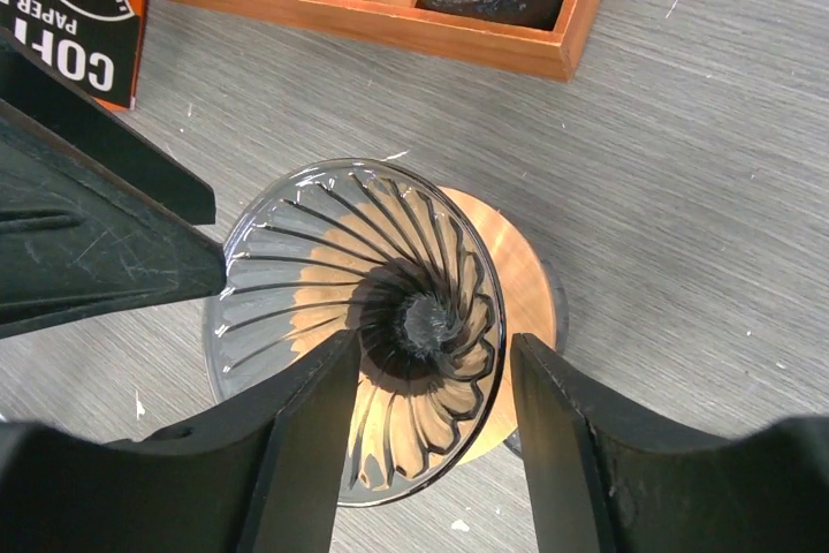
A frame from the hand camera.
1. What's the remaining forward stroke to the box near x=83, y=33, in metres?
0.30 m
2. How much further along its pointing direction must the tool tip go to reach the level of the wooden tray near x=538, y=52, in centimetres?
18 cm
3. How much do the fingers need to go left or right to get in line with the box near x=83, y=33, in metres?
left: 0.27 m
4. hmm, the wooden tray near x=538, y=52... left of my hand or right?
right
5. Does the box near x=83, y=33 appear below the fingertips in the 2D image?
no
